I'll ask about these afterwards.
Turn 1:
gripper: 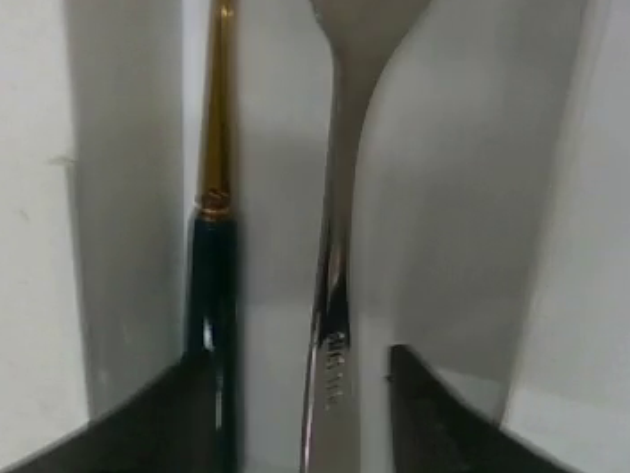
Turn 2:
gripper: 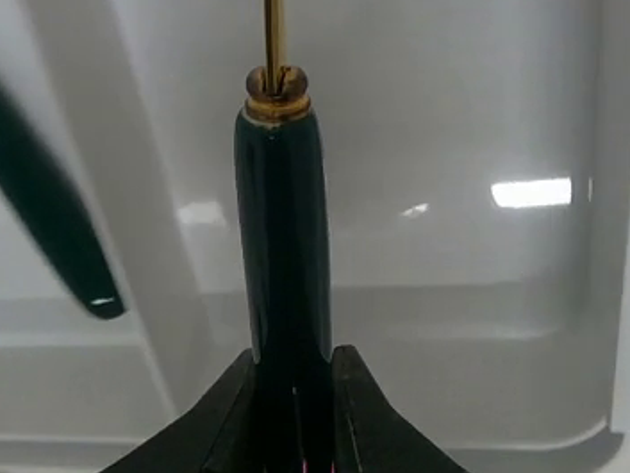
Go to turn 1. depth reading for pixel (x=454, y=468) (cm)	8
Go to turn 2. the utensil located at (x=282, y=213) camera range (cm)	9
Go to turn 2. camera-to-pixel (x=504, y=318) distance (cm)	17
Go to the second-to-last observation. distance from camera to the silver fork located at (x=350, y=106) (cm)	13
